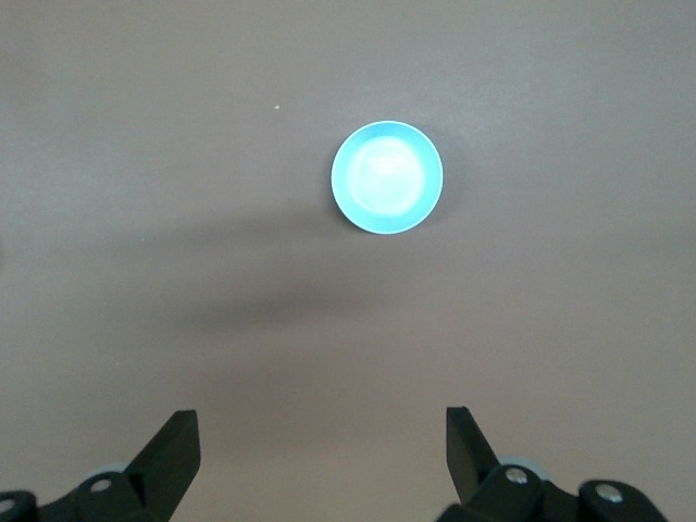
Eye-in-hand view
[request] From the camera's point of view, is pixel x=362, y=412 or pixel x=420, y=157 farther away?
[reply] pixel x=362, y=412
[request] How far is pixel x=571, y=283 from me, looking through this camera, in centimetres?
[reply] 51.2 cm
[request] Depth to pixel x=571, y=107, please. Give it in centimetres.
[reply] 46.7 cm
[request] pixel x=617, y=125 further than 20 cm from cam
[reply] yes
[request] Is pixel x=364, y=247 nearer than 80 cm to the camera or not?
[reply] yes
